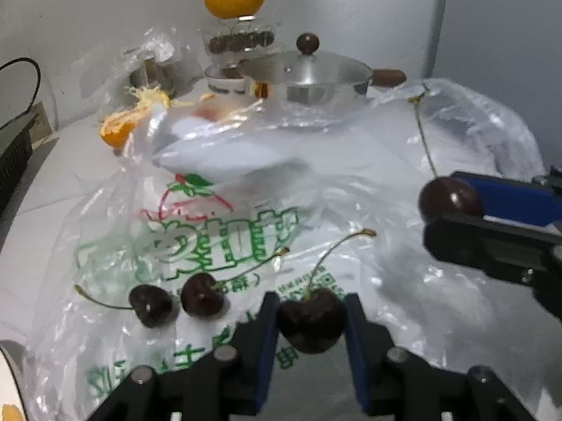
Do you know how wide the dark cherry is?
Answer:
Probably around 27 millimeters.
Which one's further back, the printed plastic bag or the dark cherry?
Answer:
The printed plastic bag, it's more distant.
